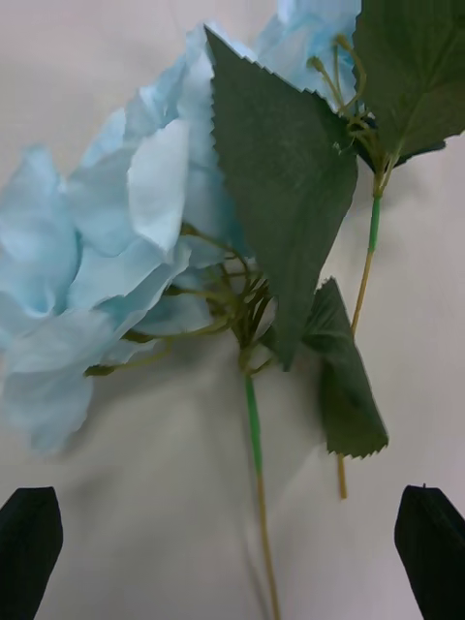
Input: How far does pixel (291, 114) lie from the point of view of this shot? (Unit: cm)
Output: About 11.2 centimetres.
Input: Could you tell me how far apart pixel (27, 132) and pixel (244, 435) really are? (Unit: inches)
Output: About 6.3 inches.
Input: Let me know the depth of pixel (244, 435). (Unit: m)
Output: About 0.184 metres.
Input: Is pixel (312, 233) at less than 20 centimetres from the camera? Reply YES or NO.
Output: YES.
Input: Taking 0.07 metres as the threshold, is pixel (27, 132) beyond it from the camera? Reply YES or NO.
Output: YES.
